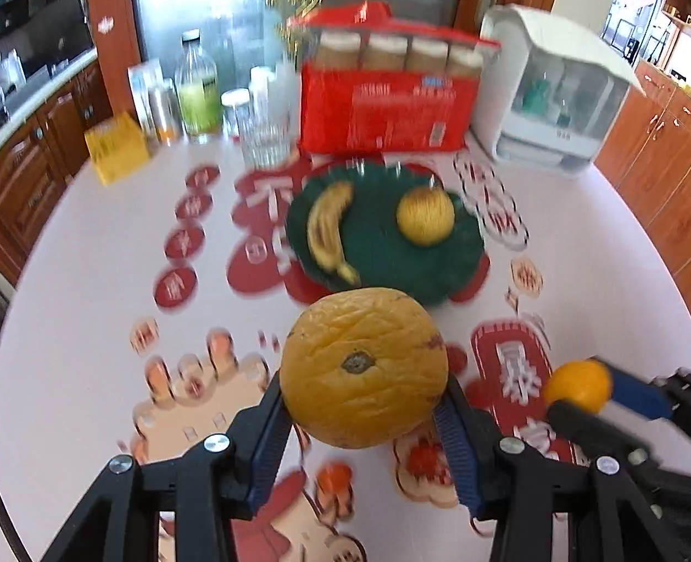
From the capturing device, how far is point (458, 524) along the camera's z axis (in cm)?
22.4

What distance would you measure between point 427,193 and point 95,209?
1.592 ft

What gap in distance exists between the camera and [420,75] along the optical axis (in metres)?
0.398

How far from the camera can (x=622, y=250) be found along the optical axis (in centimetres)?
44.6

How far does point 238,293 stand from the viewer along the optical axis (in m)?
0.346

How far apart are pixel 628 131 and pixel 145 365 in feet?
7.755

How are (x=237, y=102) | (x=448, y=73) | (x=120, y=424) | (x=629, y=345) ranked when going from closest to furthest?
1. (x=120, y=424)
2. (x=629, y=345)
3. (x=448, y=73)
4. (x=237, y=102)

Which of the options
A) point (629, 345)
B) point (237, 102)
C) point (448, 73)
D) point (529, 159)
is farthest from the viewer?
point (529, 159)

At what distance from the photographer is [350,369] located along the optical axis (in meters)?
0.083

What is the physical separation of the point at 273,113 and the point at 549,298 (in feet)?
1.551

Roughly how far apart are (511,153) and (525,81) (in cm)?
14.1

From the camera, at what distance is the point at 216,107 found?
1.582 feet

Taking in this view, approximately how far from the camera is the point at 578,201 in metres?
0.506

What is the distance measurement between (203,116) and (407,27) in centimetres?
34.5

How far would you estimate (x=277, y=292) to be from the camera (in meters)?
0.350

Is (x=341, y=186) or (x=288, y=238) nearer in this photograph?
(x=288, y=238)

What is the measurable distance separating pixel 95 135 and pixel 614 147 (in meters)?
2.422

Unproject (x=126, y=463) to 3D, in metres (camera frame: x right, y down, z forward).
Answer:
(-0.055, 0.044, 0.062)

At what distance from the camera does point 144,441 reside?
246mm

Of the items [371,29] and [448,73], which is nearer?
[371,29]

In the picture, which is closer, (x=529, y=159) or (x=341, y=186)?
(x=341, y=186)

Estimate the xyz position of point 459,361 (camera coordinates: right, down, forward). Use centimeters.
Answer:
(11.3, 7.9, 31.6)

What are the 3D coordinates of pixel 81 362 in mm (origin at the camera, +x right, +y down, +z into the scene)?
(-293, 85, 281)
